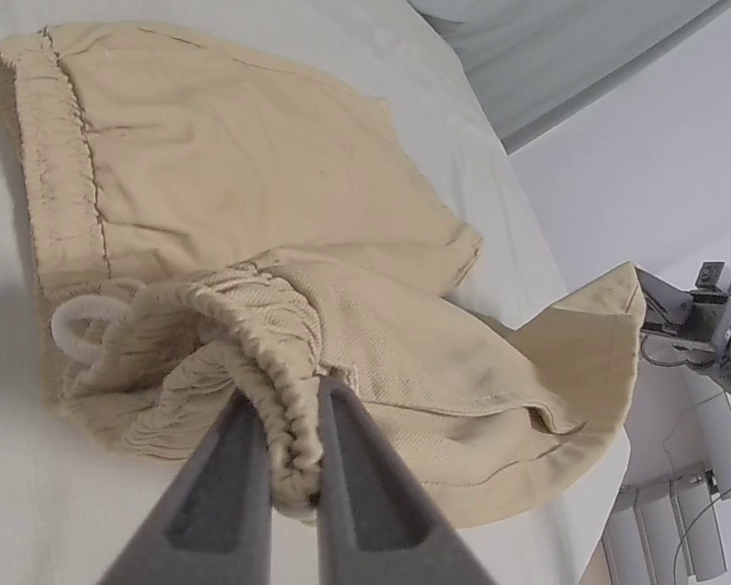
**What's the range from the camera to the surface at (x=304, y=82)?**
around 36.0 cm

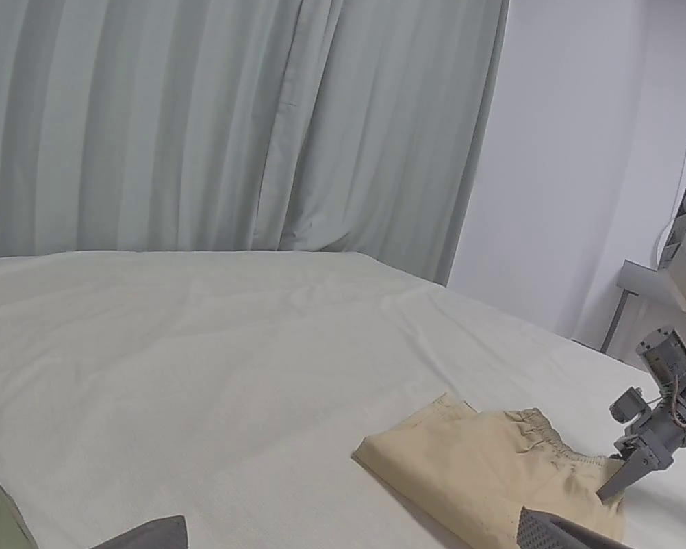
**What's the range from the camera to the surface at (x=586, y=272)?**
around 207.9 cm

